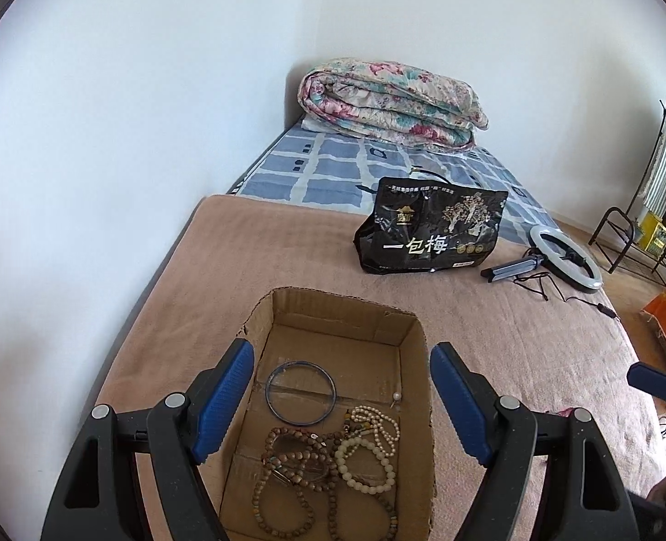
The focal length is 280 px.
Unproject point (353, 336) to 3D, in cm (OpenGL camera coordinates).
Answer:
(2.4, -7.6, -32.2)

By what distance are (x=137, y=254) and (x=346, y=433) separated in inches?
13.25

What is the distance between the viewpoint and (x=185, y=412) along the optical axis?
67mm

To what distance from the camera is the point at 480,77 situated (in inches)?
43.13

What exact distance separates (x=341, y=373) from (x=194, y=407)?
0.773ft

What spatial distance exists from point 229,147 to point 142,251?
13.28 inches

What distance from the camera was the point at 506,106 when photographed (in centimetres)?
117.1

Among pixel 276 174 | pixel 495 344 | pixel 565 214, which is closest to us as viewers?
pixel 495 344

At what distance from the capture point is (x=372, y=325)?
309 millimetres

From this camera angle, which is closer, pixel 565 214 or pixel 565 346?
pixel 565 346

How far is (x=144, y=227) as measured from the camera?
0.32m

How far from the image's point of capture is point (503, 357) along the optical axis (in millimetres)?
327

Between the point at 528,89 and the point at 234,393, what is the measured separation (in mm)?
1845

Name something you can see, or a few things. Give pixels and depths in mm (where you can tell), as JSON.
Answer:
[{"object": "blue-grey bangle", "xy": [300, 392]}, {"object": "folded floral quilt", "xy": [391, 103], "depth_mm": 897}, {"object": "open cardboard box", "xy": [418, 339], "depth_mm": 274}, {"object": "black snack bag", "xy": [432, 226], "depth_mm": 394}, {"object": "white pearl strand", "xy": [378, 423]}, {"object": "pale green bead bracelet", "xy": [365, 463]}]

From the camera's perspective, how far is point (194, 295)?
34.1cm

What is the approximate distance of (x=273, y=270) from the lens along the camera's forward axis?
1.304 feet

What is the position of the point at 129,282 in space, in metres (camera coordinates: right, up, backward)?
(-0.270, -0.016, -0.304)

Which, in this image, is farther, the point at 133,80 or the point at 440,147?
the point at 440,147
